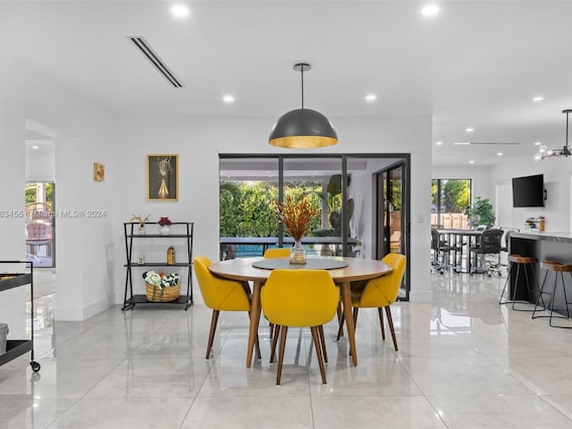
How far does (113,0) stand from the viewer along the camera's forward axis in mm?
2659

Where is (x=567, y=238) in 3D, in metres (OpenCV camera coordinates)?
(3.03, 0.25, 4.40)

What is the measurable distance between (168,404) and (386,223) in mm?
4396

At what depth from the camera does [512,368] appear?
3.13m

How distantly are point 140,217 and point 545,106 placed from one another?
5.41m

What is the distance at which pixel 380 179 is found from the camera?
20.3 feet

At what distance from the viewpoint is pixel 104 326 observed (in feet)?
14.7

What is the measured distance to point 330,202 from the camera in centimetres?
601

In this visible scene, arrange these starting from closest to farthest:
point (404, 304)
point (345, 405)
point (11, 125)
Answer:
point (345, 405) → point (11, 125) → point (404, 304)

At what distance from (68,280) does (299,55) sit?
3.61m

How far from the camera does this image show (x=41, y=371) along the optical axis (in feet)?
10.5

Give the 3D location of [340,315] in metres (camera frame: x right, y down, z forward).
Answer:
(0.52, 0.96, 3.93)

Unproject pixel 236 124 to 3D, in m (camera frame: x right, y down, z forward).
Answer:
(-0.68, -1.23, 5.69)

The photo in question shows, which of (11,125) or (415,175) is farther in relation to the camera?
(415,175)

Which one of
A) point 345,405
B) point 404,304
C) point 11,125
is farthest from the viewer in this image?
point 404,304

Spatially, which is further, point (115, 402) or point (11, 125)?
point (11, 125)

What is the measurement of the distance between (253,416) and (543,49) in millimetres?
3499

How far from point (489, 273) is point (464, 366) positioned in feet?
16.9

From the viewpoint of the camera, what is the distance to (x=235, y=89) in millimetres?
4429

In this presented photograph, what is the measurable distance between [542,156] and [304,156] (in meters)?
3.41

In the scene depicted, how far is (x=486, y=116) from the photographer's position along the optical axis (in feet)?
18.6

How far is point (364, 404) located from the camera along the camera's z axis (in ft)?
8.41
